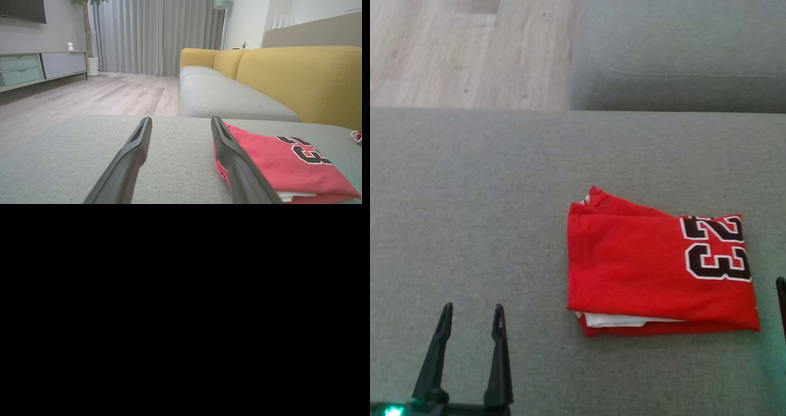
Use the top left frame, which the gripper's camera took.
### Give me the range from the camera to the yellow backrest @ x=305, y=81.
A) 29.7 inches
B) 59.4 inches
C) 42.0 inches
A

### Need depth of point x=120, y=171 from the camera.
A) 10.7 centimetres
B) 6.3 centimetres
B

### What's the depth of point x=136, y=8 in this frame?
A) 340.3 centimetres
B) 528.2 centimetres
A

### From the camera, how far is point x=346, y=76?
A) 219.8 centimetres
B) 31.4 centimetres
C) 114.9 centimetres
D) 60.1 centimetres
D

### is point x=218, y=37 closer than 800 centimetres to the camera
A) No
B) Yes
B

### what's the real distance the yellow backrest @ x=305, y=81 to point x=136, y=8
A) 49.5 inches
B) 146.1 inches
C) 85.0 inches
B

